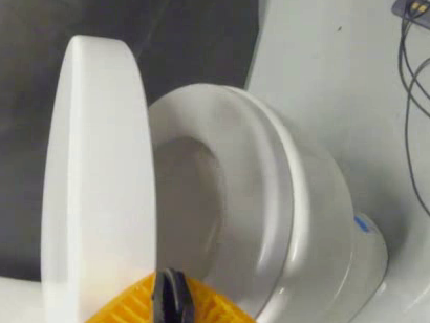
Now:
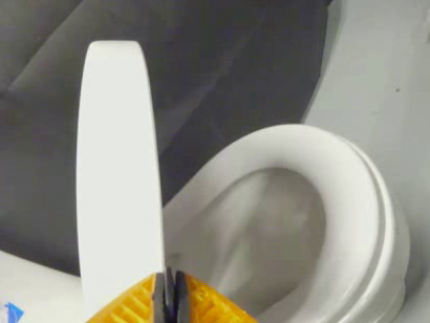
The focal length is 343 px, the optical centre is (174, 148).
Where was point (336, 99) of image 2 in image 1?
[276, 48]
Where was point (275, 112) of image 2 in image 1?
[214, 77]
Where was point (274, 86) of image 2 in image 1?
[211, 51]
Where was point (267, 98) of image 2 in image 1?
[206, 63]
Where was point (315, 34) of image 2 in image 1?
out of view
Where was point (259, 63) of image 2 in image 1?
[184, 29]
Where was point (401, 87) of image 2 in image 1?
[342, 27]
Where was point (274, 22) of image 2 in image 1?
out of view
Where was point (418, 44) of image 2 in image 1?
out of view
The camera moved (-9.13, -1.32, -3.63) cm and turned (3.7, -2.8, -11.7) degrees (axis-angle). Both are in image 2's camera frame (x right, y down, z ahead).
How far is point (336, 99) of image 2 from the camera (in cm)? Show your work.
In image 1: (276, 48)
Lens distortion: too large to triangulate
Depth by eye ≈ 83.1 cm
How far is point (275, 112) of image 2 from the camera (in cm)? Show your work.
In image 1: (214, 77)
Lens distortion: too large to triangulate
Depth by eye ≈ 85.5 cm
